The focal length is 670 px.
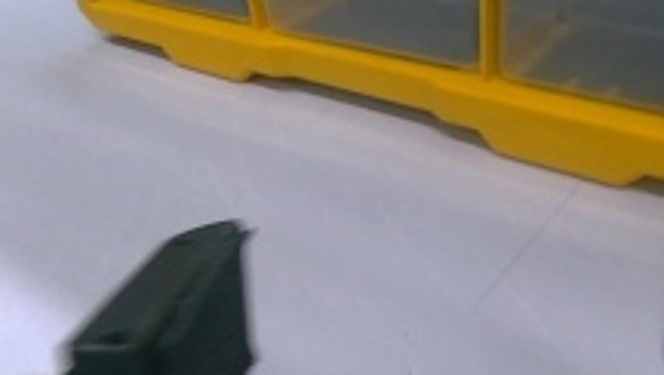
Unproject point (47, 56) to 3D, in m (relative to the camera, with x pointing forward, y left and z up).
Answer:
(0.400, 0.157, 0.072)

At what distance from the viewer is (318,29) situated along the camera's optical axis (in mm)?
300

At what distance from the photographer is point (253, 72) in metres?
0.328

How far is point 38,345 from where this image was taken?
0.203 metres

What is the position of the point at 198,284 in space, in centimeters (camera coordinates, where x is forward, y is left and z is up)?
(8.4, 1.6, -1.2)

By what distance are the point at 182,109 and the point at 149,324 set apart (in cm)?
26.1

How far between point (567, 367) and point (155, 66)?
0.279 m

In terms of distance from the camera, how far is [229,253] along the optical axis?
0.094 metres

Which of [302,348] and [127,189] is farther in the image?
[127,189]

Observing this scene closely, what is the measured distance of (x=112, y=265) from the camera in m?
0.231

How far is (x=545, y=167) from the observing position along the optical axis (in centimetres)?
24.2

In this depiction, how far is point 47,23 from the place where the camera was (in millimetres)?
446

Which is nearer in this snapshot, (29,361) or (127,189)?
(29,361)

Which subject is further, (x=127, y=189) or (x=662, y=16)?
(x=127, y=189)

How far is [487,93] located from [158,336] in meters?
0.194

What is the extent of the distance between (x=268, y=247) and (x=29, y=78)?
0.715ft

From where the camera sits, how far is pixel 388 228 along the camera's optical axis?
22.6cm

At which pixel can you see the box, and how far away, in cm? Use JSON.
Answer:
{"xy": [619, 133], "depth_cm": 21.3}
